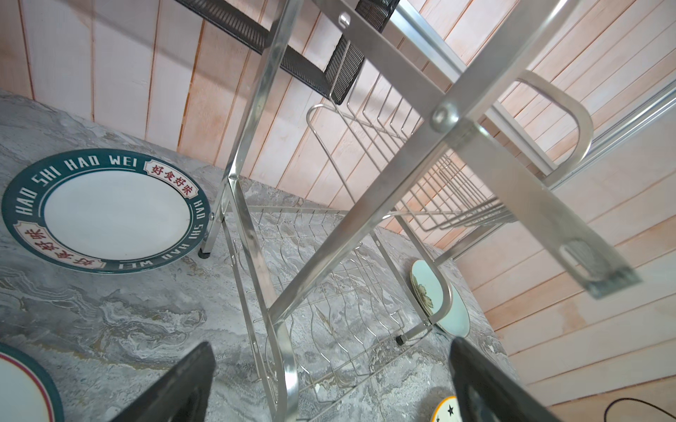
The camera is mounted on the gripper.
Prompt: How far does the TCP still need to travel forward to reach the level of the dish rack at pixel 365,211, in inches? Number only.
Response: 1.8

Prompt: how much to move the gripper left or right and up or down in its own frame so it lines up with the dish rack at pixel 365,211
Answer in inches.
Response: 0.7 right, then 1.4 up

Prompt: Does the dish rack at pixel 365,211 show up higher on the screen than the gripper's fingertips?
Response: yes

